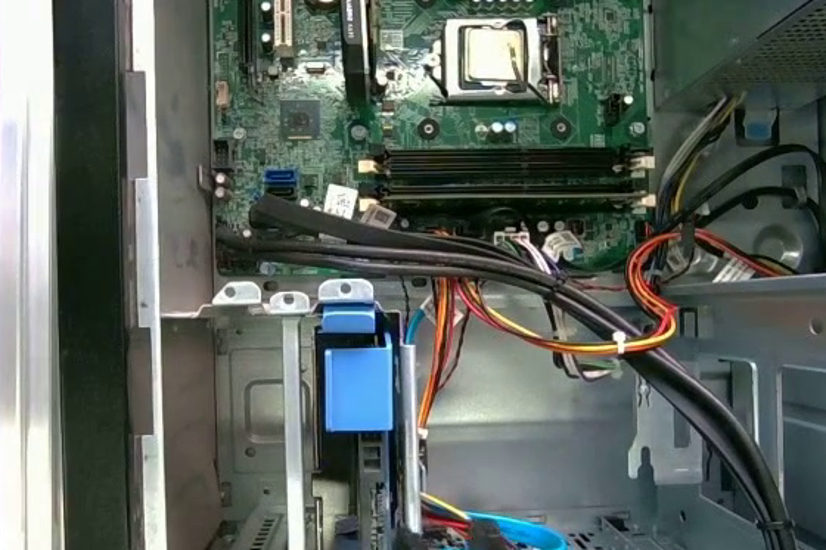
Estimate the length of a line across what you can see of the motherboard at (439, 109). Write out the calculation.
Real size ≈ 24.8 cm
Endpoints: (211, 109), (648, 109)
Apparent size = 648 − 211 = 437 px
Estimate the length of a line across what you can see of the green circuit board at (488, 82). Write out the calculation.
Real size ≈ 24.6 cm
Endpoints: (213, 92), (646, 77)
Apparent size = √((646 − 213)² + (92 − 77)²) = 433 px
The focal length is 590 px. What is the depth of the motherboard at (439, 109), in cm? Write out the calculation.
Depth = focal length × real size / apparent size = 590 × 24.8 / 437 = 33.5 cm
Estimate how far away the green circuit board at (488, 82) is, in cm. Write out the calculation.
Depth = focal length × real size / apparent size = 590 × 24.6 / 433 = 33.5 cm
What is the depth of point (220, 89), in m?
0.320
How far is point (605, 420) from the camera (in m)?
0.347
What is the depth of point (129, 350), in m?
0.169
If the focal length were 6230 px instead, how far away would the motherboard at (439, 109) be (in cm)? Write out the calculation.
Depth = focal length × real size / apparent size = 6230 × 24.8 / 437 = 353.6 cm
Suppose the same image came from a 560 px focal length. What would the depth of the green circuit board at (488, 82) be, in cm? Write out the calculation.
Depth = focal length × real size / apparent size = 560 × 24.6 / 433 = 31.8 cm
